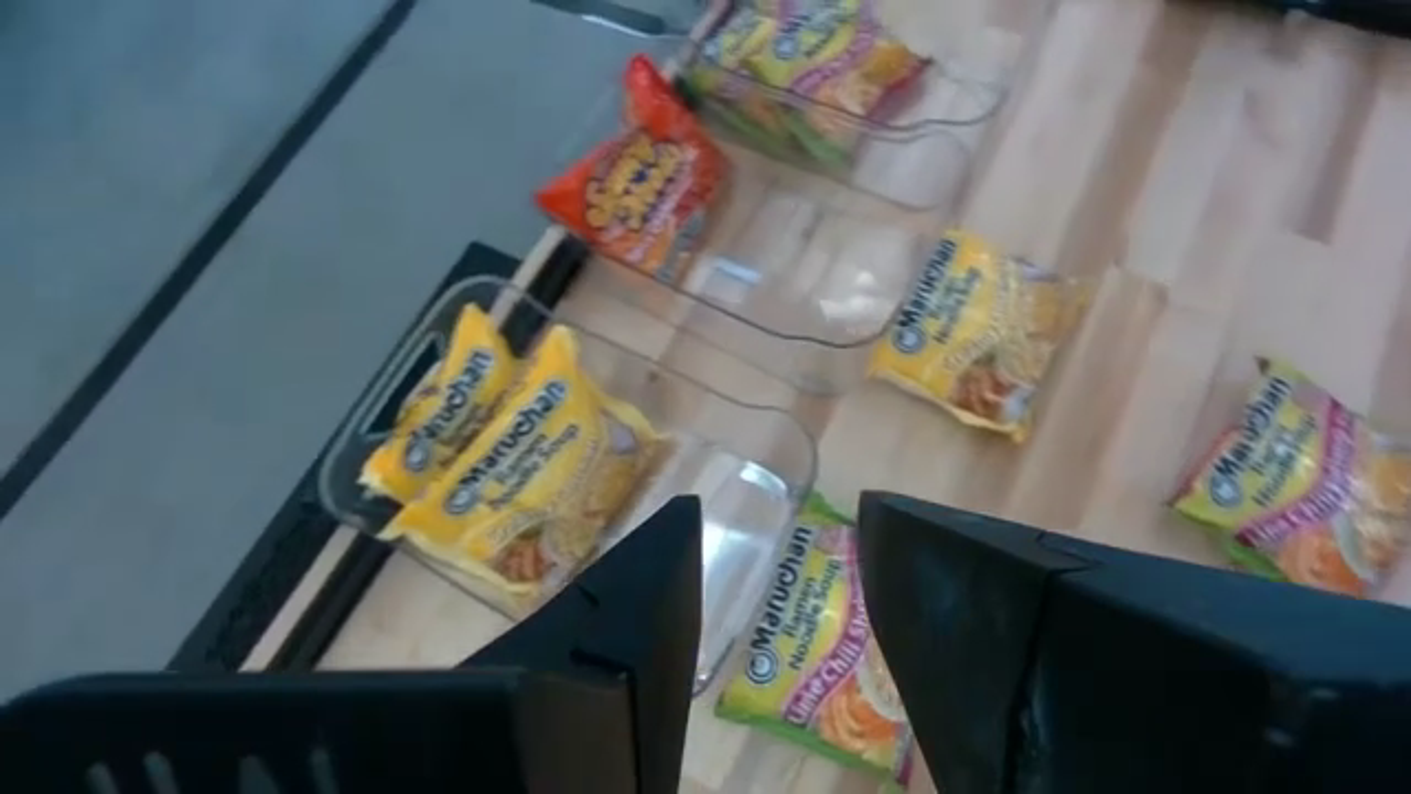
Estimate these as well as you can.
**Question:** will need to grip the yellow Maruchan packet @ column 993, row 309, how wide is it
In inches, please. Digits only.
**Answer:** 4

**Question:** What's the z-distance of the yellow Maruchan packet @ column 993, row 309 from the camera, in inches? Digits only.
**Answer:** 19

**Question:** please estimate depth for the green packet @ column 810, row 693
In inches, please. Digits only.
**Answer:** 16

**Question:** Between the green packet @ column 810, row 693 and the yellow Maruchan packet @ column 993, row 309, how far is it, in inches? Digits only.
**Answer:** 11

